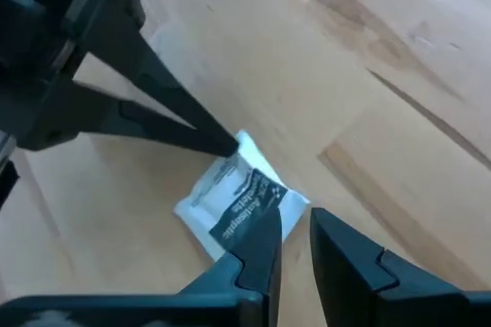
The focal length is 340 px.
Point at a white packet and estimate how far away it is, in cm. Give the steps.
Position in the image: (241, 189)
Endpoints: (200, 241), (276, 172)
Apparent size = sqrt((276 - 200)**2 + (241 - 172)**2) = 103 px
True size ~ 4.7 cm
Depth = focal length * true size / apparent size = 340 * 4.7 / 103 = 15.5 cm
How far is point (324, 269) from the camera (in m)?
0.090
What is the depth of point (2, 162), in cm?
12.9
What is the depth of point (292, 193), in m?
0.141
